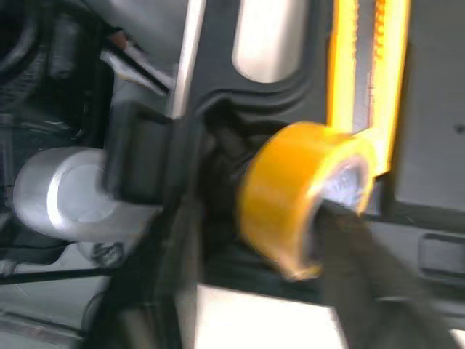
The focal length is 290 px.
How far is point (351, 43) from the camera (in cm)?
11.0
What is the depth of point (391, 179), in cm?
10.2
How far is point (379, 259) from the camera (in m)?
0.062
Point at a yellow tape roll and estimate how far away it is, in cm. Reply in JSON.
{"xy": [309, 163], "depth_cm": 7.6}
